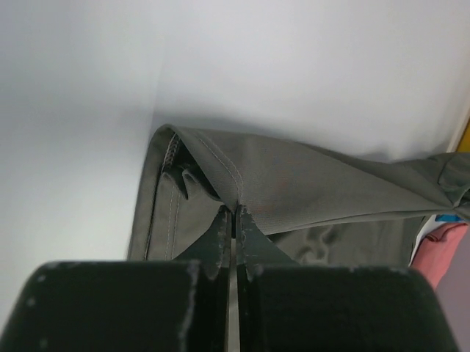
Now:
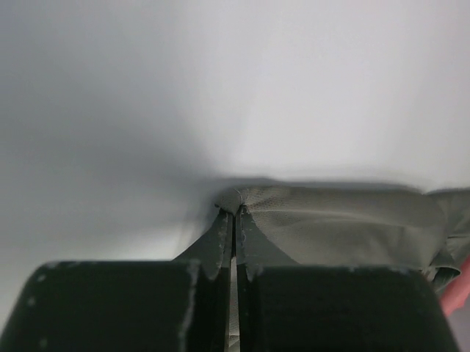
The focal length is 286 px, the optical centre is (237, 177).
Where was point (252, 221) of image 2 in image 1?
on the gripper
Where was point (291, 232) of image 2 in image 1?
hidden
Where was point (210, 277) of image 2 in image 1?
on the gripper
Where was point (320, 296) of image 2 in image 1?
on the gripper
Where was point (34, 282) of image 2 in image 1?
on the gripper
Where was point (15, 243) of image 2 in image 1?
out of view
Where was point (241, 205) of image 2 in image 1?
on the gripper
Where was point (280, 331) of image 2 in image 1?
on the gripper
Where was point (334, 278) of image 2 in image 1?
on the gripper
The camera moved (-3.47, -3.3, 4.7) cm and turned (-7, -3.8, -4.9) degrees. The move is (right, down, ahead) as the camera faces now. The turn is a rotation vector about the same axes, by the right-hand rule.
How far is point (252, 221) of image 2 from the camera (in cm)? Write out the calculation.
Same point in image 1: it moves with the camera, so can't triangulate
Depth: about 12.0 cm
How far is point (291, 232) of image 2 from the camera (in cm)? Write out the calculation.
Same point in image 1: hidden, so can't triangulate
Depth: about 19.0 cm
